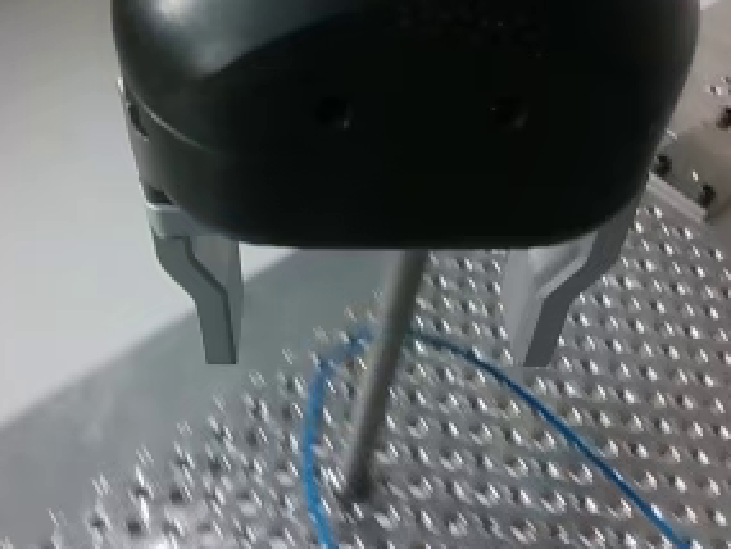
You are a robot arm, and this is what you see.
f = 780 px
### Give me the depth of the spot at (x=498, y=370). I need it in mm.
It's roughly 372 mm from the lens.

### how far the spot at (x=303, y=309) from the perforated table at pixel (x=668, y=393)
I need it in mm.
They're about 178 mm apart.

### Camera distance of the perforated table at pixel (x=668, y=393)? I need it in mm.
About 379 mm.

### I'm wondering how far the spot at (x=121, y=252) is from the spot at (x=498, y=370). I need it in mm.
It comes to 197 mm.

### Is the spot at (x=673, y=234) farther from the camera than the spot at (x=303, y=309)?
yes

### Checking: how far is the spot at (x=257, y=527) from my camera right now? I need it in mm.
I'd estimate 307 mm.

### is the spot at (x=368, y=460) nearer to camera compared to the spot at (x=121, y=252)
yes

